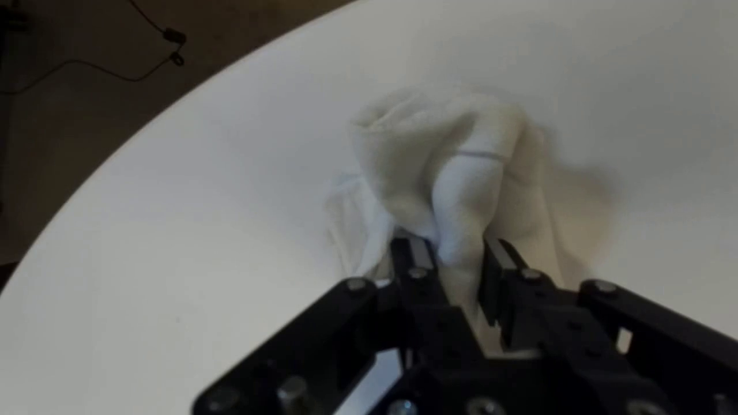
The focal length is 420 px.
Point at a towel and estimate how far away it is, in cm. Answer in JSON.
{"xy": [444, 185], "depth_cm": 15.2}
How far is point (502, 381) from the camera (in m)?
0.079
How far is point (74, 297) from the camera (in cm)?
23.9
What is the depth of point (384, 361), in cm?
18.8
